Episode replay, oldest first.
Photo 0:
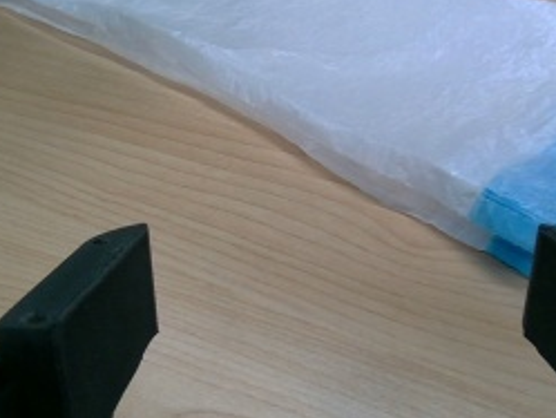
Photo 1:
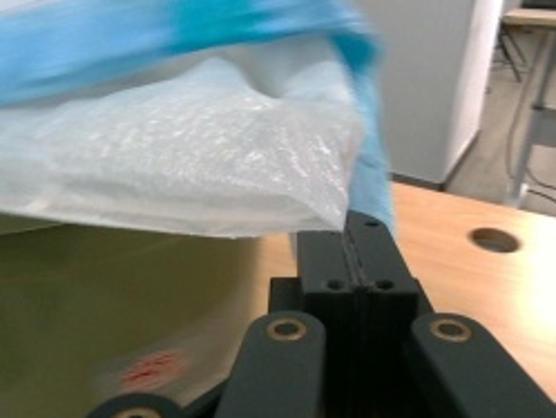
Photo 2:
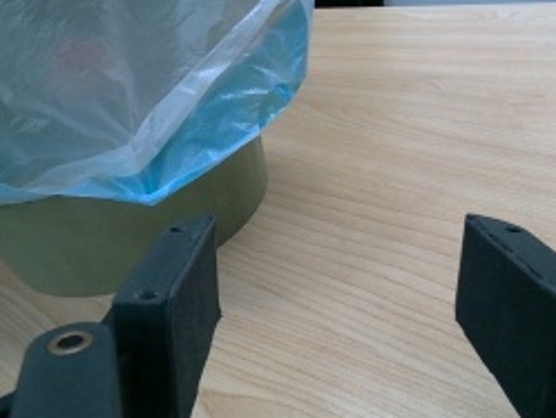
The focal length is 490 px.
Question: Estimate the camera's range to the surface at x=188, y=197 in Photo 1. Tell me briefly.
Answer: Estimated at 8.9 cm.

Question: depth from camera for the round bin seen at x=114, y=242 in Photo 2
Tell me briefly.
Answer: Approximately 23.2 cm.

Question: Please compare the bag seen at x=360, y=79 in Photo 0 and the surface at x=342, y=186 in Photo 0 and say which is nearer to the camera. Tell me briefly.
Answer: That would be the surface at x=342, y=186 in Photo 0.

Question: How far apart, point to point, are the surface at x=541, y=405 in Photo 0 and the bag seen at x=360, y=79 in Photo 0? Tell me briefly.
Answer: Best guess: 19.9 cm.

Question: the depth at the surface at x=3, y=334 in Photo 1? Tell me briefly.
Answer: 14.7 cm.

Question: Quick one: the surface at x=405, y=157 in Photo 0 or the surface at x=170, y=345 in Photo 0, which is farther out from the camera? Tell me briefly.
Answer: The surface at x=405, y=157 in Photo 0 is further.

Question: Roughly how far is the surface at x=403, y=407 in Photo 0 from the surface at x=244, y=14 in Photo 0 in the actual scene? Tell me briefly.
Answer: Around 31.3 cm, point to point.

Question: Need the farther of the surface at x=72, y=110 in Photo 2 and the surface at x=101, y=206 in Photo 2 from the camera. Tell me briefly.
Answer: The surface at x=101, y=206 in Photo 2 is the farther one.

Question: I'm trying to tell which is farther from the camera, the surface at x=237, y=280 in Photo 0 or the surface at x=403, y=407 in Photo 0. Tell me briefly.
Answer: The surface at x=237, y=280 in Photo 0, it's more distant.

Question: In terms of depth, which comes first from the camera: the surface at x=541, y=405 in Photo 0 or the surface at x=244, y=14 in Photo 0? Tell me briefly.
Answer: The surface at x=541, y=405 in Photo 0, by the look of it.

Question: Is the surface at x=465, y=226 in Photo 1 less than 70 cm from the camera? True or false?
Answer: true

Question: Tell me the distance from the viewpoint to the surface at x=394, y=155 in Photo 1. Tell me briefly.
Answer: Estimated at 195.0 cm.

